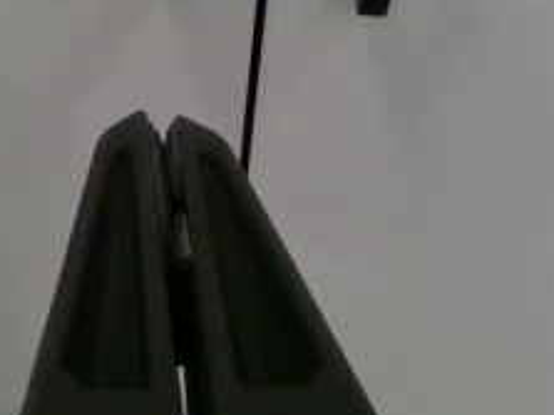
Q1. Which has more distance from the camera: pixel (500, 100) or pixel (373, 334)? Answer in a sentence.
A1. Of pixel (373, 334) and pixel (500, 100), the one with the larger depth is pixel (373, 334).

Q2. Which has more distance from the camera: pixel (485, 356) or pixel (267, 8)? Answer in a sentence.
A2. Of pixel (267, 8) and pixel (485, 356), the one with the larger depth is pixel (485, 356).

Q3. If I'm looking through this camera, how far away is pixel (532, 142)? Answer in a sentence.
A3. In camera coordinates, pixel (532, 142) has a depth of 15.2 inches.

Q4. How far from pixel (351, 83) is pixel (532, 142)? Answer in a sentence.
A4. The distance separating pixel (532, 142) and pixel (351, 83) is roughly 3.3 inches.

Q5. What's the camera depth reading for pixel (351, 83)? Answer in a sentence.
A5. The distance from the camera to pixel (351, 83) is 14.5 inches.

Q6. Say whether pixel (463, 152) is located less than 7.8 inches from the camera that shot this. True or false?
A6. false

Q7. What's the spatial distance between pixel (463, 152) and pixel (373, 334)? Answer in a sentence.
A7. Pixel (463, 152) and pixel (373, 334) sit about 5.1 inches from each other.

